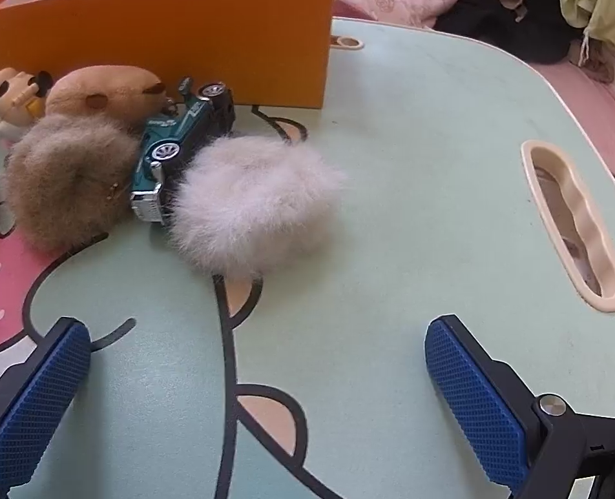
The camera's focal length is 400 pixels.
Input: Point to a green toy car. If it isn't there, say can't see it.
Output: x=180, y=142
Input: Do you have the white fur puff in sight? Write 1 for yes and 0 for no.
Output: 1
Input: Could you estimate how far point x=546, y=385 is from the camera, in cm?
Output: 11.5 cm
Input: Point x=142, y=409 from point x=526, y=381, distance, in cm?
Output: 12.1 cm
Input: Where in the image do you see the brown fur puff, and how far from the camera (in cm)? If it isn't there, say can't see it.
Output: x=63, y=181, 12.1 cm
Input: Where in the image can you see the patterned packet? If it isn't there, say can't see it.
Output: can't see it
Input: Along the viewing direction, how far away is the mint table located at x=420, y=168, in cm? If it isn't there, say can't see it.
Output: 17.6 cm
